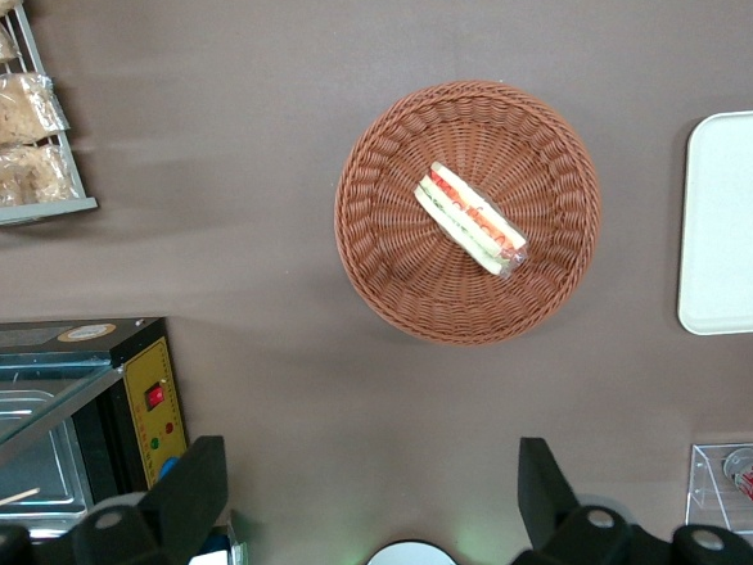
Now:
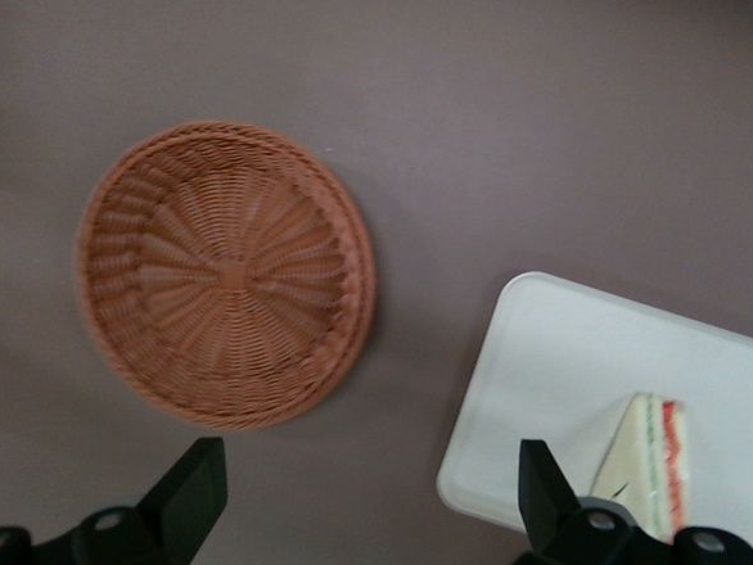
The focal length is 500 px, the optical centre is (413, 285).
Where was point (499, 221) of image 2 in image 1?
[668, 83]
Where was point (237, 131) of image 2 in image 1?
[440, 93]
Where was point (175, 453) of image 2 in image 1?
[454, 381]
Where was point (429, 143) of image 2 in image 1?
[587, 39]
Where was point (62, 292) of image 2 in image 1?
[318, 289]
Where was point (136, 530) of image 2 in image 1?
on the gripper
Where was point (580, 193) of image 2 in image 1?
[734, 28]
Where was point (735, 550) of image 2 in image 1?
on the gripper
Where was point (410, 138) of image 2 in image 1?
[569, 41]
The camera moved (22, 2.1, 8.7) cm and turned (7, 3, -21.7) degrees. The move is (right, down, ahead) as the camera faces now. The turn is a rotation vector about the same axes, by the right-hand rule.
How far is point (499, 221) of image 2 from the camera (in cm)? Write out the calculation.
In image 1: (668, 83)
Lens distortion: small
Corrected for the turn = (668, 83) rotated by (-7, -3, 21.7) degrees = (672, 250)
Disparity in x = 672 - 499 = 173 px
Pixels from centre = 672 - 413 = 259 px
Depth = (focal length * move right - pixels from centre * move ahead) / disparity = (500 * 22 - 259 * 8.7) / 173 = (11000 - 2253.3) / 173 = 8746.7 / 173 = 50.6 cm
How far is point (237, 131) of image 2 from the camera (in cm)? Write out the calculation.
In image 1: (440, 93)
Lens distortion: small
Corrected for the turn = (440, 93) rotated by (-7, -3, 21.7) degrees = (469, 177)
Disparity in x = 469 - 237 = 232 px
Pixels from centre = 469 - 413 = 56 px
Depth = (focal length * move right - pixels from centre * move ahead) / disparity = (500 * 22 - 56 * 8.7) / 232 = (11000 - 487.2) / 232 = 10512.8 / 232 = 45.3 cm
